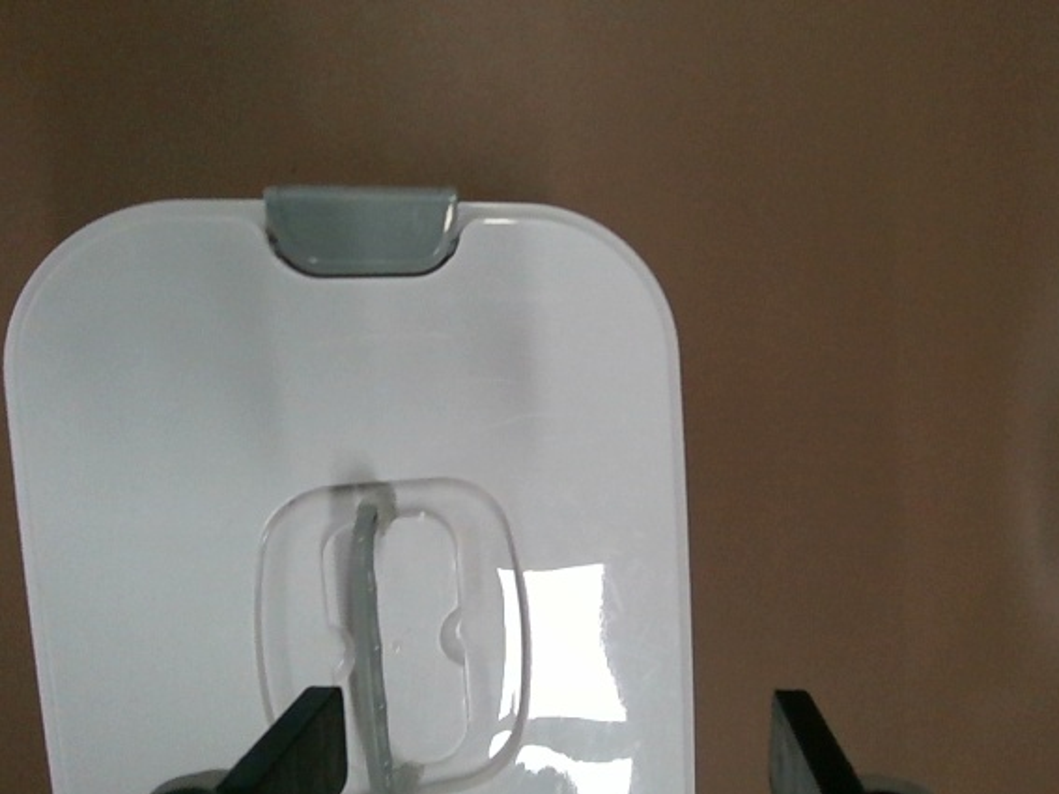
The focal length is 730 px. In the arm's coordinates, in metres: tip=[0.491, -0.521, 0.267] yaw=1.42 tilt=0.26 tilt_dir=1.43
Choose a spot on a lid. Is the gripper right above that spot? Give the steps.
Lid: pixel (372, 430)
Going straight down, the gripper lands at: (497, 590)
Gap right in the picture ~ -0.043 m
Gap up in the picture ~ 0.064 m
Picture right, in the arm's axes = (cos(yaw), sin(yaw)) = (cos(1.42), sin(1.42)) = (0.150, 0.989)
Picture up, in the arm's axes = (-sin(yaw), cos(yaw)) = (-0.989, 0.150)
Move = gap right * picture right + gap up * picture up = -0.043 * (0.150, 0.989) + 0.064 * (-0.989, 0.150) = (-0.070, -0.033) m
Target = tip + move = (0.491, -0.521) + (-0.070, -0.033) = (0.421, -0.554) m
Distance to move = sqrt((-0.070)**2 + (-0.033)**2) = 0.077 m
Lined up (within 0.02 m)? 0.077 >= 0.02, so no
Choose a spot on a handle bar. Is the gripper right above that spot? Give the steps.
Handle bar: pixel (368, 675)
Going straight down, the gripper lands at: (497, 590)
Gap right in the picture ~ -0.049 m
Gap up in the picture ~ -0.028 m
Picture right, in the arm's axes = (cos(yaw), sin(yaw)) = (cos(1.42), sin(1.42)) = (0.150, 0.989)
Picture up, in the arm's axes = (-sin(yaw), cos(yaw)) = (-0.989, 0.150)
Move = gap right * picture right + gap up * picture up = -0.049 * (0.150, 0.989) + (-0.028) * (-0.989, 0.150) = (0.020, -0.053) m
Target = tip + move = (0.491, -0.521) + (0.020, -0.053) = (0.511, -0.574) m
Distance to move = sqrt(0.020**2 + (-0.053)**2) = 0.057 m
Lined up (within 0.02 m)? 0.057 >= 0.02, so no
